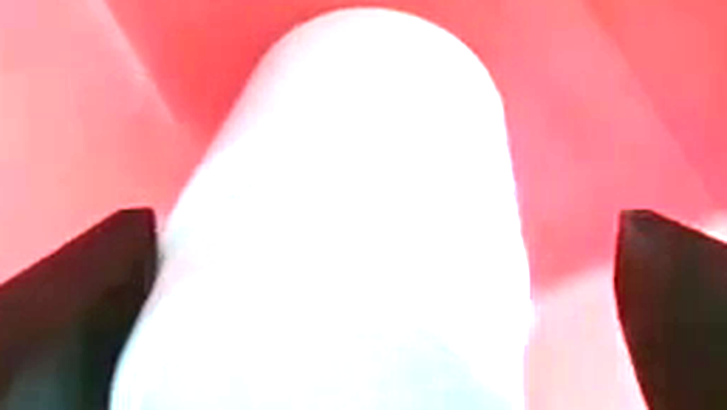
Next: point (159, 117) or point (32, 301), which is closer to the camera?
point (32, 301)
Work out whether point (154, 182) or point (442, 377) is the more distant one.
point (154, 182)
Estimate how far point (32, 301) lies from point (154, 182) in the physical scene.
68 mm
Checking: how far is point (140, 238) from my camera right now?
97 mm
